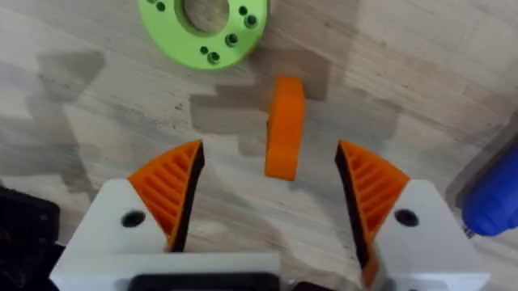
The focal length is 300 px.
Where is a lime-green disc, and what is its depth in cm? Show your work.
Position in the image: (207, 51)
Endpoints: (150, 34), (261, 34)
Size in pixels = 261 - 150 = 111 px
Real size ~ 8.2 cm
Distance = focal length * real size / size in pixels = 300 * 8.2 / 111 = 22.2 cm
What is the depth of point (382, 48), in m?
0.233
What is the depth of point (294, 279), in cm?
38.0
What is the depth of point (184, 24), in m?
0.219
